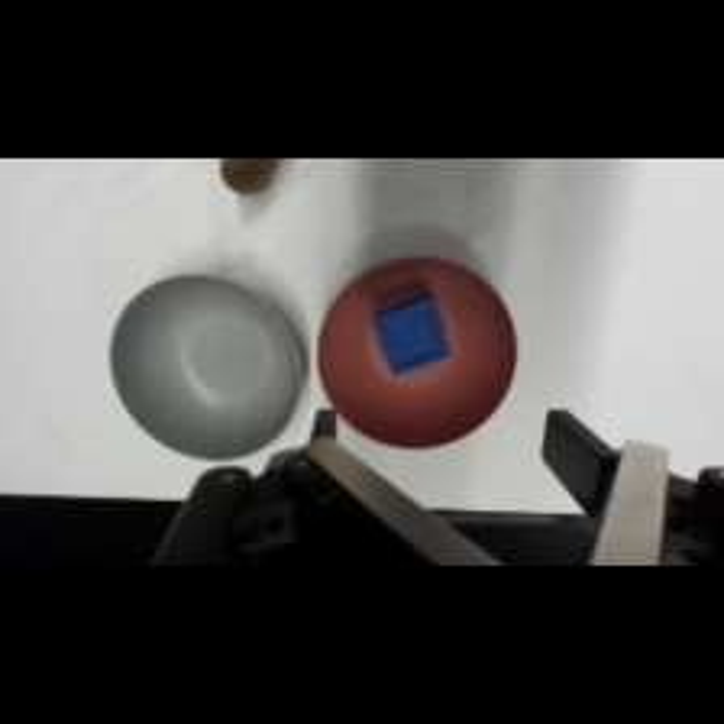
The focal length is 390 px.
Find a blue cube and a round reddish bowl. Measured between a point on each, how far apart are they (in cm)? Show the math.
Blue cube: at (412, 334), depth ≈ 35.1 cm
Round reddish bowl: at (441, 402), depth ≈ 40.0 cm
Gap in the image plane ≈ 7.5 cm
Depth gap = 40.0 − 35.1 = 4.9 cm
Total distance = √(gap in the image plane² + depth gap²) = √(7.5² + 4.9²) = 9.0 cm
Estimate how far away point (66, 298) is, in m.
0.400
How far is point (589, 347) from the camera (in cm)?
39.3
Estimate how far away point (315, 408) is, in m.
0.420
